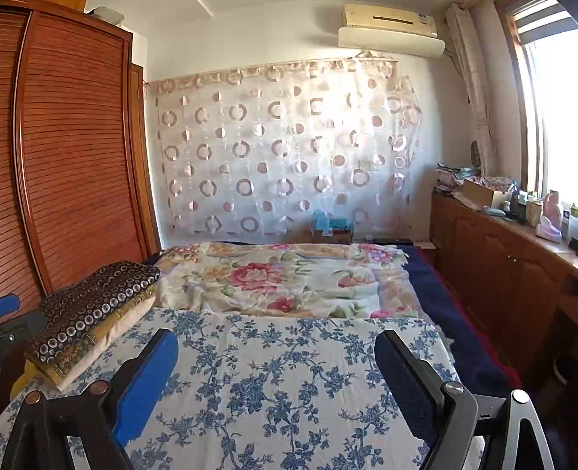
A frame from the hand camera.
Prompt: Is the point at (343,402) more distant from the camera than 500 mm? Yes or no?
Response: No.

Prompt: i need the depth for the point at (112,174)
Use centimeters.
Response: The point at (112,174) sits about 107.1 cm away.

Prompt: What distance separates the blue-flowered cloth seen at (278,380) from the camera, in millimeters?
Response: About 317 mm.

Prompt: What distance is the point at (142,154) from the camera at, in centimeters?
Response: Roughly 202.0 cm from the viewpoint.

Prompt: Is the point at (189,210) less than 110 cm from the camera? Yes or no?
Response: No.

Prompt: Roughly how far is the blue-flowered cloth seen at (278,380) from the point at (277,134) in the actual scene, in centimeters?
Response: 193.2 cm

